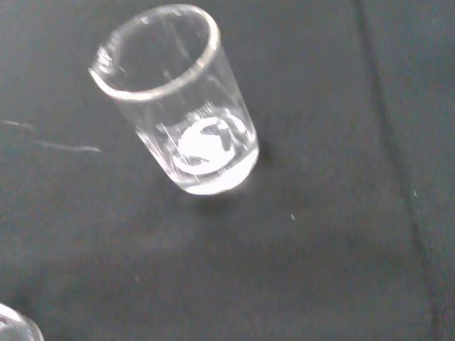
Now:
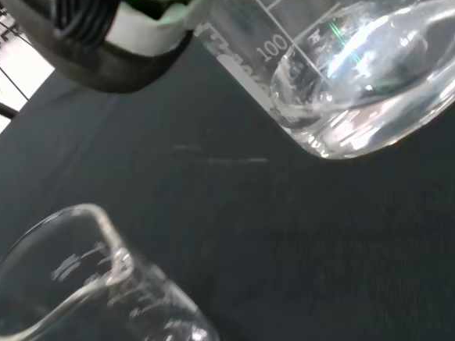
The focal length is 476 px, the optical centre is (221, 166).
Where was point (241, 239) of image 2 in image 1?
[70, 236]
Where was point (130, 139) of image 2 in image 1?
out of view
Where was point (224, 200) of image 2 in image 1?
[56, 191]
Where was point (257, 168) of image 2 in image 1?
[90, 159]
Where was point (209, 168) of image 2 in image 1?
[42, 152]
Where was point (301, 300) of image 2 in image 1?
[118, 301]
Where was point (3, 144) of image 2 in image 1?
out of view
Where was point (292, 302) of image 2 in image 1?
[111, 302]
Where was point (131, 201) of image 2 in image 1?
out of view
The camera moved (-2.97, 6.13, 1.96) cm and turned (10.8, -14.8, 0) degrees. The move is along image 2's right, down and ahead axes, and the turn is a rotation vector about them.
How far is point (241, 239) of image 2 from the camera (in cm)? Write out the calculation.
In image 1: (70, 236)
Lens distortion: small
With the camera's turn undone = (70, 236) rotated by (-10.8, 14.8, 0) degrees = (194, 326)
Shift in y = 326 - 239 = 87 px
Pixels from centre = 326 - 166 = 160 px
Depth = (focal length * move down - pixels from centre * move ahead) / shift = (476 * 6.13 - 160 * 1.96) / 87 = (2917.88 - 313.6) / 87 = 2604.28 / 87 = 29.9 cm
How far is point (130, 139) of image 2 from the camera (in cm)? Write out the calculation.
In image 1: out of view, so can't triangulate
Depth: about 48.7 cm
